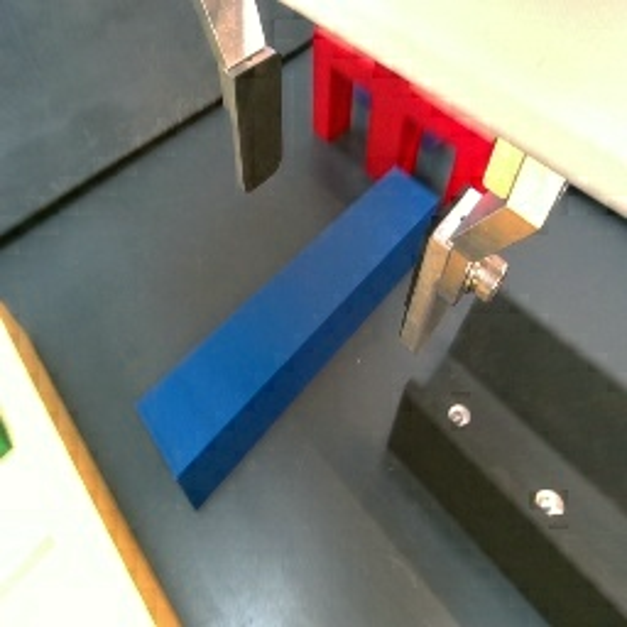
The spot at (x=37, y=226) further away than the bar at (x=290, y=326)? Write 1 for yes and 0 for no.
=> 1
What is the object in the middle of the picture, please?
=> A long blue block
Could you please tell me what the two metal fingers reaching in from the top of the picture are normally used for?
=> They are normally used for gripping and holding objects.
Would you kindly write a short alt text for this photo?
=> A robot gripper's metal fingers hover over a dark surface with colourful blocks and a black fixture.
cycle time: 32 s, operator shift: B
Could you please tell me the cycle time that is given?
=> The cycle time is 32 s.
